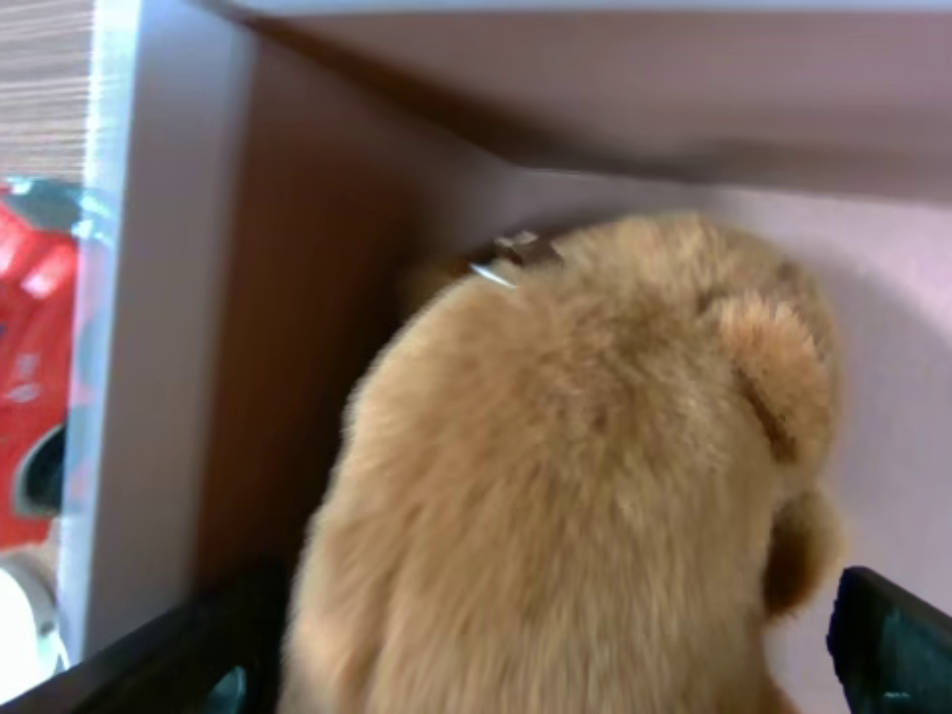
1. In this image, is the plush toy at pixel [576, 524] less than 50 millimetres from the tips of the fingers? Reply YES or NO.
YES.
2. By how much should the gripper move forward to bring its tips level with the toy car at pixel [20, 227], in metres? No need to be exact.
0.08 metres more.
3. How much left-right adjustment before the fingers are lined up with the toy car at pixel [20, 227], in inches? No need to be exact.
Something like 5 inches to the left.
